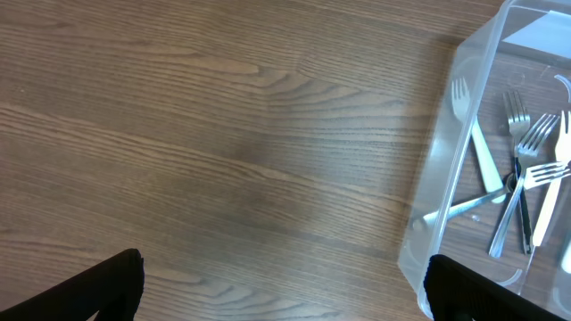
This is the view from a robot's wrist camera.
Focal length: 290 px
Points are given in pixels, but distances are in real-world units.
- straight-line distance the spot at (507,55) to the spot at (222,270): 44.8 cm
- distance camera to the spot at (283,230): 37.5 cm
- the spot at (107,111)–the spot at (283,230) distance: 27.8 cm
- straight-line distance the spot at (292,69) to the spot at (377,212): 21.3 cm
